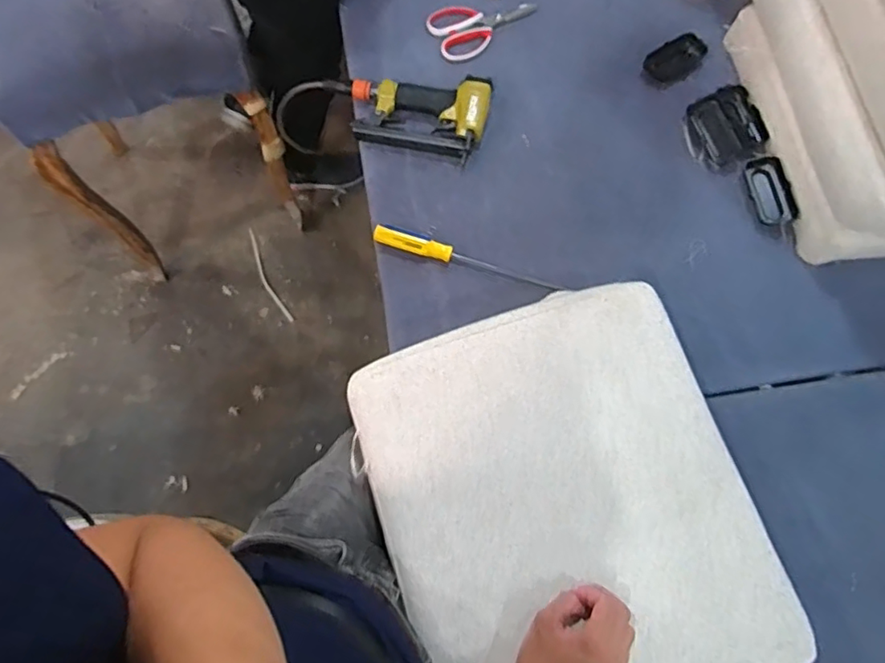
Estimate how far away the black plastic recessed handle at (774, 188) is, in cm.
87.4
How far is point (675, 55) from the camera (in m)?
0.959
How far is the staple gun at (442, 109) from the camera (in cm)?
89.8
